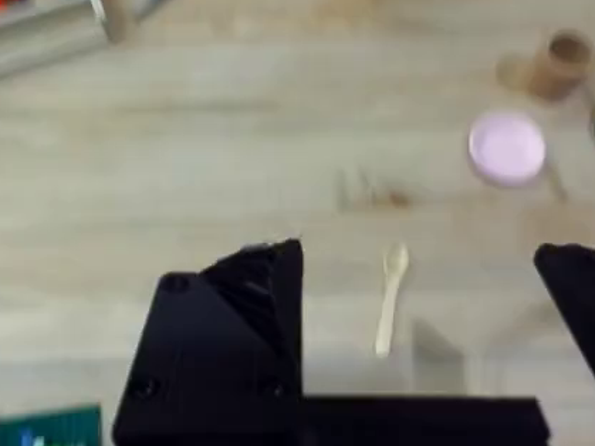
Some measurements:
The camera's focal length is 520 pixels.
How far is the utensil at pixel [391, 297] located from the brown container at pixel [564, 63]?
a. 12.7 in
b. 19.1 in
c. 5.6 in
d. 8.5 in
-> a. 12.7 in
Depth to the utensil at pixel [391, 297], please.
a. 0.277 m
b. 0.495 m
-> b. 0.495 m
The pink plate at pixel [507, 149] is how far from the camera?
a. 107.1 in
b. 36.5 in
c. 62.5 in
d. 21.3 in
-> d. 21.3 in
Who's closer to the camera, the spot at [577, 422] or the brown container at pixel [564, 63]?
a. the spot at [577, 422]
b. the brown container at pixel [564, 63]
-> a. the spot at [577, 422]
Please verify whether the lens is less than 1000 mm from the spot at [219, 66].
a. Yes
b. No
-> a. Yes
